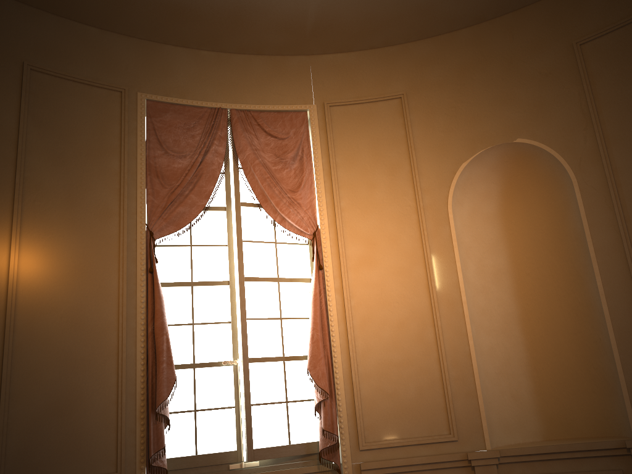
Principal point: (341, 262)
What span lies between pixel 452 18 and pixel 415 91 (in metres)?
0.65

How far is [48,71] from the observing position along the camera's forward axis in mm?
3876

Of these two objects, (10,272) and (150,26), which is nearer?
(10,272)

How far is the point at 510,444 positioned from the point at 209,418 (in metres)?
2.23

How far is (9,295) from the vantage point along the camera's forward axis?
3333 millimetres

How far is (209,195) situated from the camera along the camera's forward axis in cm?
424

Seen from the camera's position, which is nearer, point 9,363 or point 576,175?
point 9,363

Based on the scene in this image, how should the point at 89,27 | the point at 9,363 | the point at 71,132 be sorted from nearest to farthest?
the point at 9,363, the point at 71,132, the point at 89,27

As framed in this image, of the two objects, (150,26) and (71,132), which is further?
(150,26)

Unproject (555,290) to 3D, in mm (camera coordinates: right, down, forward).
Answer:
(1686, 221, 4301)

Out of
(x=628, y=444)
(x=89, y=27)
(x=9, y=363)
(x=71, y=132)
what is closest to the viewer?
(x=9, y=363)

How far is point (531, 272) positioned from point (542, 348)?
2.01ft

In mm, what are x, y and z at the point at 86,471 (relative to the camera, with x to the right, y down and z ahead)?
(-1554, 1279, 3341)

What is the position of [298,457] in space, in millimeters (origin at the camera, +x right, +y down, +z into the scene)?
(-316, 1438, 4028)

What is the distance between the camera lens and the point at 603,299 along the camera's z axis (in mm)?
3758

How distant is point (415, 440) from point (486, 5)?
3431mm

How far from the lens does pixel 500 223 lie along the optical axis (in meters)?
4.59

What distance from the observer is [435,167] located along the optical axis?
4.41m

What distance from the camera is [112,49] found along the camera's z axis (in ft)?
13.9

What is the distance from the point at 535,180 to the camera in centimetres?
446

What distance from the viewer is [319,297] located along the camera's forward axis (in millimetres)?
4101

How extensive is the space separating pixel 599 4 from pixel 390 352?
121 inches

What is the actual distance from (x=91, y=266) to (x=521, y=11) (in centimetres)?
386
